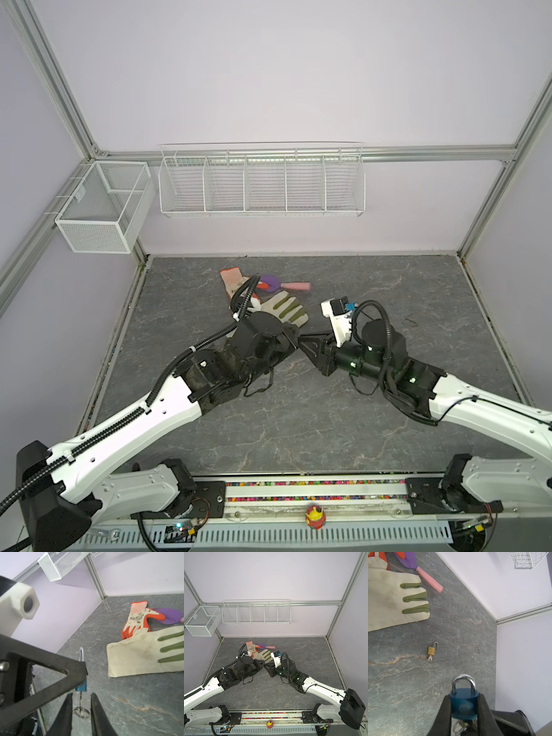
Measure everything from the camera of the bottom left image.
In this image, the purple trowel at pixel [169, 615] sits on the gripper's right.
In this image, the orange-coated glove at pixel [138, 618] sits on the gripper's right.
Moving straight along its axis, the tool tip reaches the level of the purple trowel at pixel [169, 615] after 0.305 m.
